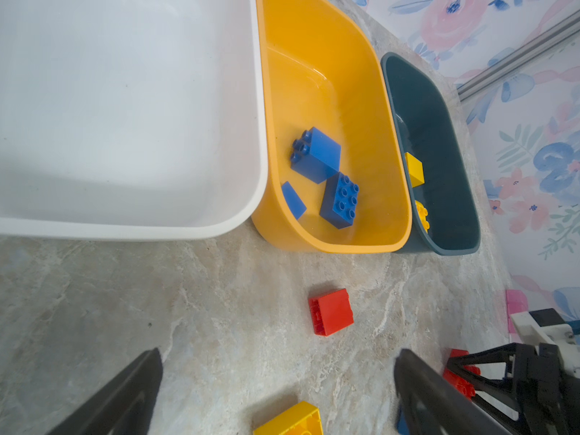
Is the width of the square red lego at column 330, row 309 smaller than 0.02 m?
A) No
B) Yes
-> A
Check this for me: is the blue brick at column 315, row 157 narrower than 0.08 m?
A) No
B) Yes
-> B
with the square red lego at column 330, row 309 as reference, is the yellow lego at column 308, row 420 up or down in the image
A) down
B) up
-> A
